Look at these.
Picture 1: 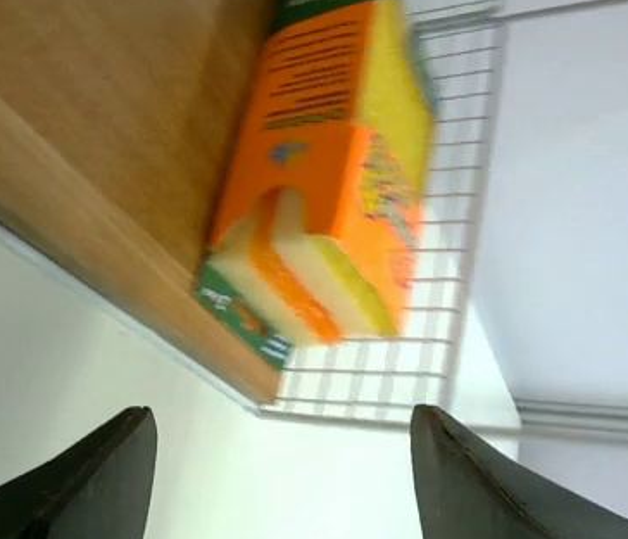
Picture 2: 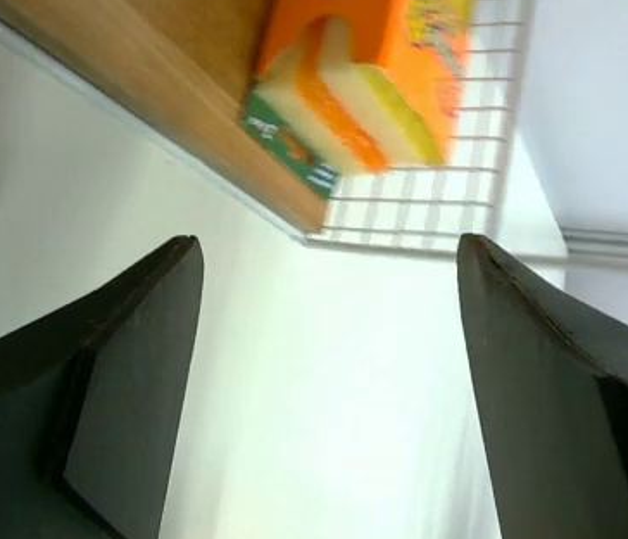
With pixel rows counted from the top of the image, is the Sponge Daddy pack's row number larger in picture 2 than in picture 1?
No.
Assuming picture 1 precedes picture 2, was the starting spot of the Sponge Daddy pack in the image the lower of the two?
Yes.
